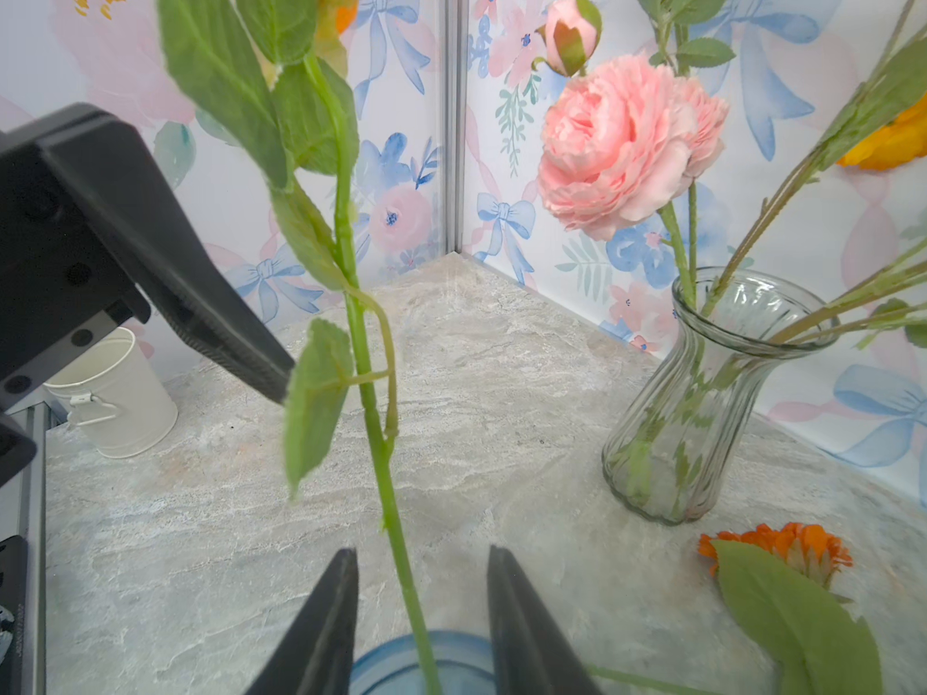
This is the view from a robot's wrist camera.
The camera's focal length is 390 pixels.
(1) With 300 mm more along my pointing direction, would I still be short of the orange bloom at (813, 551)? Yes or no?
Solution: No.
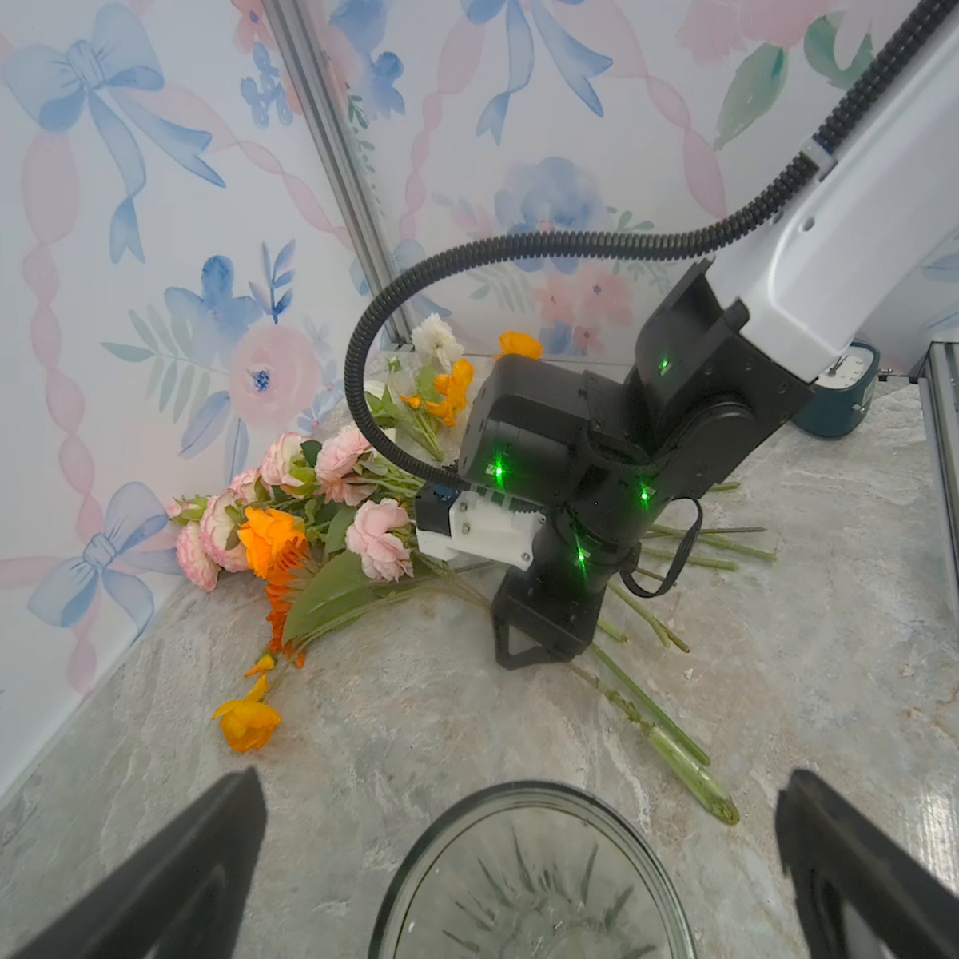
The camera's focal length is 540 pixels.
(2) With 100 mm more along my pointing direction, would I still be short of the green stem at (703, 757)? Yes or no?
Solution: Yes.
